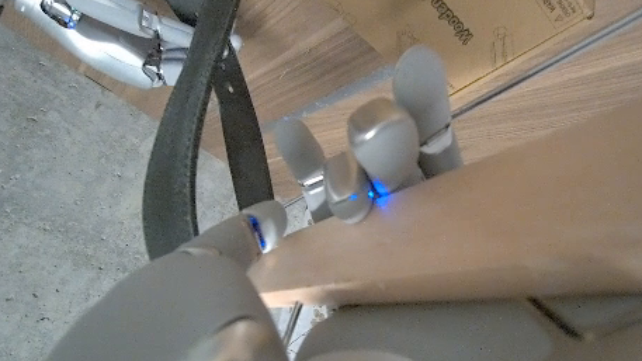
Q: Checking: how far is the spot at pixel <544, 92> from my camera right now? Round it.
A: 34 cm.
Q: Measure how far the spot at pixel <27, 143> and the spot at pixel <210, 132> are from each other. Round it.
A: 30 cm.
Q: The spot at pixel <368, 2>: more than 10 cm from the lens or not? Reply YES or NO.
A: YES.
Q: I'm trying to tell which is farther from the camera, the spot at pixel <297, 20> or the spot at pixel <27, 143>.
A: The spot at pixel <27, 143>.
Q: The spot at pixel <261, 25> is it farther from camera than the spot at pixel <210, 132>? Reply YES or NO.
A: NO.
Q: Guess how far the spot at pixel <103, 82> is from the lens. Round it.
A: 70 cm.
